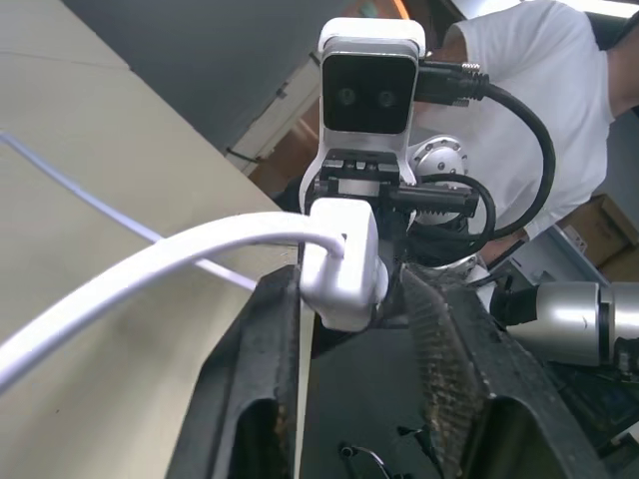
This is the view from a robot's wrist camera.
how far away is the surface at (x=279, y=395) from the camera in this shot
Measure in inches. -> Around 2.4 inches.
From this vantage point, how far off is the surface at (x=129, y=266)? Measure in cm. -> Around 6.1 centimeters.
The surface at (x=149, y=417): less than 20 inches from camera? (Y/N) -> Y.
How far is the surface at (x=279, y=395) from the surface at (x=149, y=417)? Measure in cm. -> Around 18.6 centimeters.
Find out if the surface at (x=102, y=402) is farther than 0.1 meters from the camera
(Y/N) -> Y.
